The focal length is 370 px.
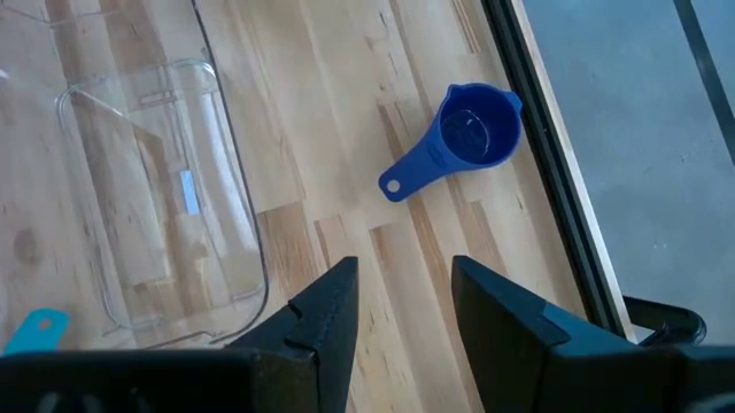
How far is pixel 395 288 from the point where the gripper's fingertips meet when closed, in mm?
250

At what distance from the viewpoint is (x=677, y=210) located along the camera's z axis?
4.467ft

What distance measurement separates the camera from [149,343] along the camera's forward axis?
1.056ft

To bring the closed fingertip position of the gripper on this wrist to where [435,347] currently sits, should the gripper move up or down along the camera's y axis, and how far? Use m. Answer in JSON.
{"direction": "down", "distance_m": 0.114}

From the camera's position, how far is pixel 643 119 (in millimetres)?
1374

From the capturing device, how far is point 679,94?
1408 mm

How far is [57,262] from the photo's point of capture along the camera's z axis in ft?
1.045

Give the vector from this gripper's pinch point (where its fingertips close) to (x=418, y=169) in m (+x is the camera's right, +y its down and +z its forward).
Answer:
(0.027, -0.052, 0.215)

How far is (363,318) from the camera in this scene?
13.63 inches

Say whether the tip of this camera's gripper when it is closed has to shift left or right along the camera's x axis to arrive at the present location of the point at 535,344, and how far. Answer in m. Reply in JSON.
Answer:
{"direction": "right", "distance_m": 0.017}

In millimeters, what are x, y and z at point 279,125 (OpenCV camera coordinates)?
(-90, -78, 353)

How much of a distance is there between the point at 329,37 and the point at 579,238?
0.317 metres

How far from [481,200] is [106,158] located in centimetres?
35.1

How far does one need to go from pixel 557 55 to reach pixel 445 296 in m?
1.320

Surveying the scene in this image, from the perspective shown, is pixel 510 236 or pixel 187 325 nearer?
pixel 187 325

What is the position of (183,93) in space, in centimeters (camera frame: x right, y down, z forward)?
(-17.9, -10.6, 34.5)

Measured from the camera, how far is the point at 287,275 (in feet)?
1.120

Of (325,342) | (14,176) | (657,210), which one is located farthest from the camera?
(657,210)

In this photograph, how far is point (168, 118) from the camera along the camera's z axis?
34.1cm

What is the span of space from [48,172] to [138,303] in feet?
0.459

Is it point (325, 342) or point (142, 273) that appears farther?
point (142, 273)

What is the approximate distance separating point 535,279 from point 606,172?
3.906 ft

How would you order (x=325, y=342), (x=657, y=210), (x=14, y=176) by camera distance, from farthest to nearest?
(x=657, y=210)
(x=14, y=176)
(x=325, y=342)

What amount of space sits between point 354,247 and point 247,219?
0.333 ft

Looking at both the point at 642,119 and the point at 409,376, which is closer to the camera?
the point at 409,376

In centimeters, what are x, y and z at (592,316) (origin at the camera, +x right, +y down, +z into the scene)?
(21.8, 10.9, 37.1)

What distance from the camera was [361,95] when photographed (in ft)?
1.198
